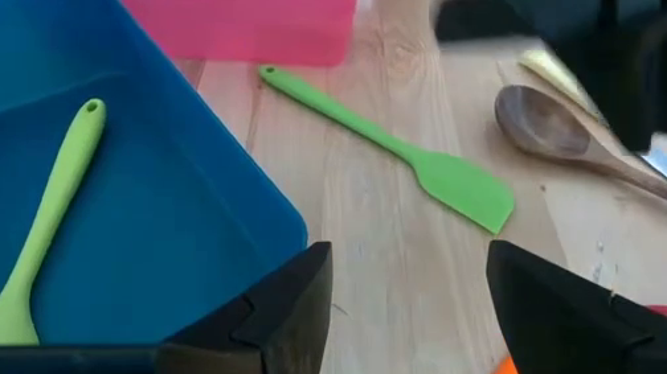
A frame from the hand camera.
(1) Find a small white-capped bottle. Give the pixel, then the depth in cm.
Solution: There isn't a small white-capped bottle in this view.
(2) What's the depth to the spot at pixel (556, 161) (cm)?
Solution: ~28.0 cm
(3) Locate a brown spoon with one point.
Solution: (577, 143)
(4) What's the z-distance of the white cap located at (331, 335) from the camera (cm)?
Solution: This photo doesn't show any white cap.
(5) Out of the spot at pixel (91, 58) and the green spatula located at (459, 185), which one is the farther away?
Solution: the spot at pixel (91, 58)
